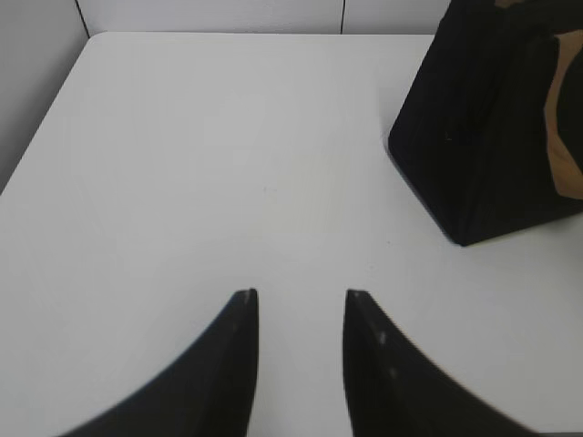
Report the depth value at the surface at (x=121, y=42). I need it in centimetres. Just the number. 63.5
For the surface at (x=346, y=160) and the surface at (x=94, y=326), whose distance to the camera is larger? surface at (x=346, y=160)
Give me the range from the camera to the surface at (x=3, y=237). I need it in centimetres. Just the number. 41.7
